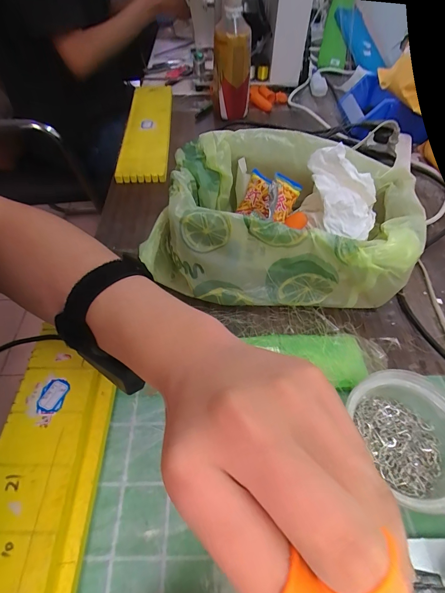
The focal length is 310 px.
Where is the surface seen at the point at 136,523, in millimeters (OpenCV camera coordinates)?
(-68, 179, 246)

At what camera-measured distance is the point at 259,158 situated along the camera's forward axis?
1.223ft

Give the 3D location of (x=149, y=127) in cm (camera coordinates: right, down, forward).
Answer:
(-14.2, -32.9, 60.8)

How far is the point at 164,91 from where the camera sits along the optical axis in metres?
0.73

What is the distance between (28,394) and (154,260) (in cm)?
19.8

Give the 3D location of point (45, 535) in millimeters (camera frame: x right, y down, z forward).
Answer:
(-125, 169, 221)

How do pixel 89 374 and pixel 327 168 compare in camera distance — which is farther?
pixel 327 168

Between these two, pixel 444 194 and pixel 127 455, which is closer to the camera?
pixel 127 455

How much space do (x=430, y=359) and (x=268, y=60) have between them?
0.70 metres

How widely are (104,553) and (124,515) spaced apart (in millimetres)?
26

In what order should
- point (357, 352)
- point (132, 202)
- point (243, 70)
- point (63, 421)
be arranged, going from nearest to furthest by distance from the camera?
1. point (63, 421)
2. point (357, 352)
3. point (132, 202)
4. point (243, 70)

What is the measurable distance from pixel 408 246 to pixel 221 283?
18.1 centimetres

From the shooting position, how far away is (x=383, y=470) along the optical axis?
9.70 inches

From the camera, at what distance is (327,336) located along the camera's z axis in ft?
1.09

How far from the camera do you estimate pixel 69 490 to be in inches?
9.49

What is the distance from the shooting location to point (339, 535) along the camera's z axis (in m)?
0.08

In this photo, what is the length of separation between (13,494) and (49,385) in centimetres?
8.4

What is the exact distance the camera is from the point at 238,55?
558 millimetres

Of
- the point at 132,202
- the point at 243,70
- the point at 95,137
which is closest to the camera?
the point at 132,202

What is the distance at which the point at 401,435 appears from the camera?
257 mm

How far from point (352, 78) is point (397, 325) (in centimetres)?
61.6

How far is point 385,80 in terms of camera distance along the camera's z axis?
1.840ft

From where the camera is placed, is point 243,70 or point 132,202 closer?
point 132,202
